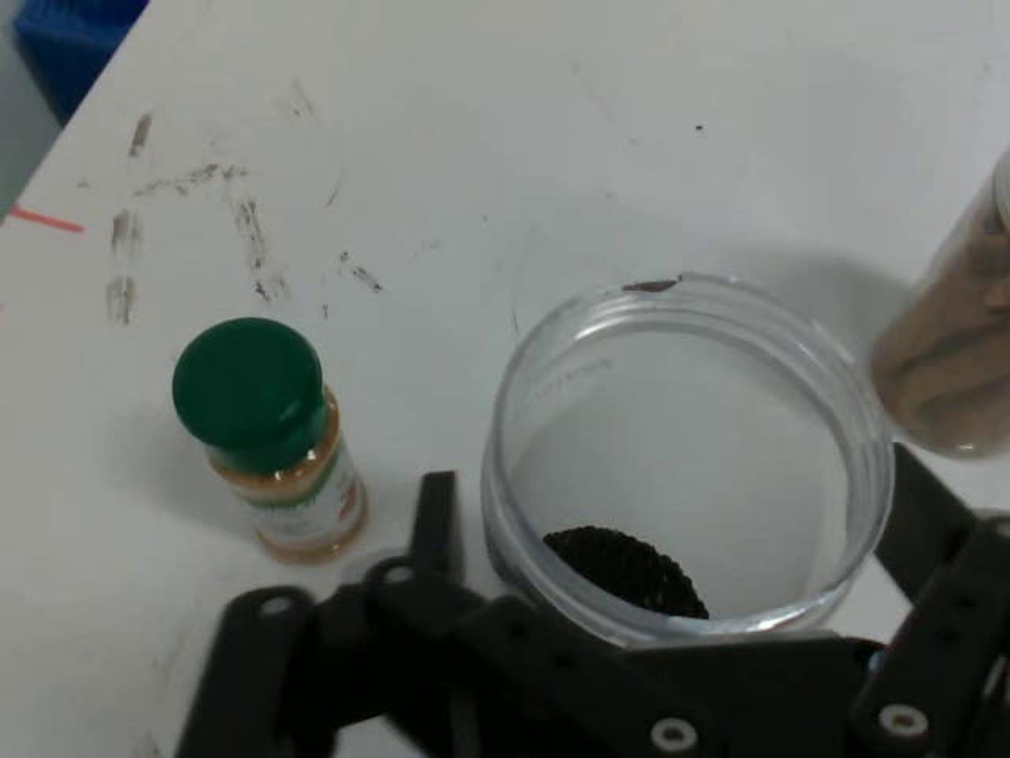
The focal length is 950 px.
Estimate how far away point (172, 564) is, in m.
0.32
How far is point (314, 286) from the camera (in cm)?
37.0
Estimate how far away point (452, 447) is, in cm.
33.8
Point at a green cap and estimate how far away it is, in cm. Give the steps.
Location: (246, 382)
Edges: (201, 334), (307, 452)
Span in the image = √((307 - 201)² + (452 - 334)²) = 159 px
Real span ≈ 4.0 cm
Distance from the camera = focal length · real span / span in the image = 950 · 4.0 / 159 = 23.9 cm
